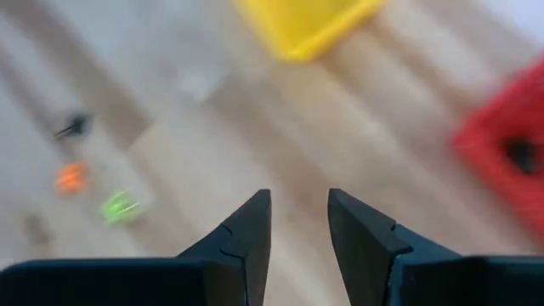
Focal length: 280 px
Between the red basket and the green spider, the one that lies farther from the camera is the green spider.
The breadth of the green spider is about 1.2 in.
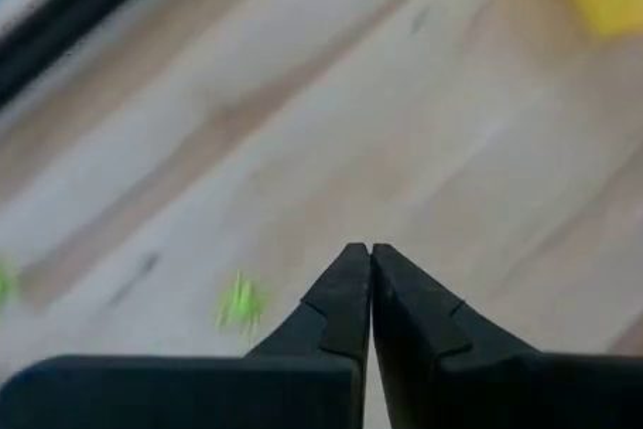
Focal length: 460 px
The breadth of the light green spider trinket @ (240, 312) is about 0.9 in.
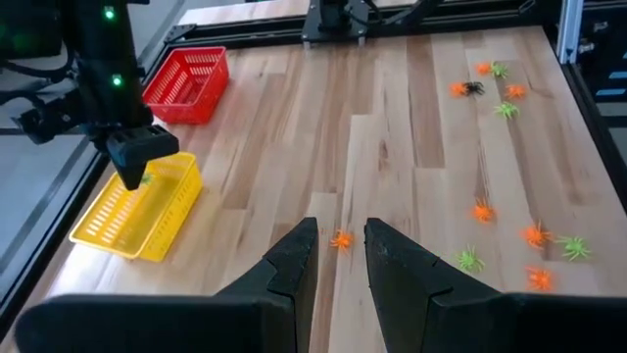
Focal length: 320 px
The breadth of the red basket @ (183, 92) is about 5.2 in.
